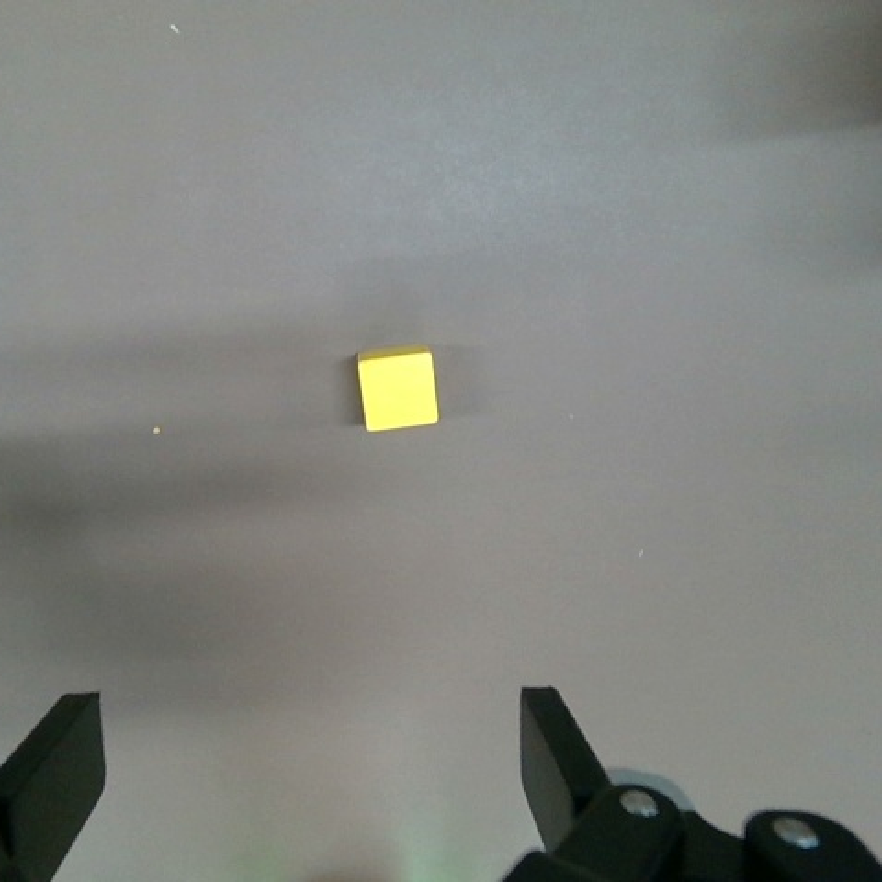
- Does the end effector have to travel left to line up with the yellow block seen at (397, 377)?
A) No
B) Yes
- A)
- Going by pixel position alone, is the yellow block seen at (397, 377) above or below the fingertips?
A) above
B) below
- A)
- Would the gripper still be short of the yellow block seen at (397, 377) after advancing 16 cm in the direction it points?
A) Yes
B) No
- A)
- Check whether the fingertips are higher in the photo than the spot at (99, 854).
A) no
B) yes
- B)
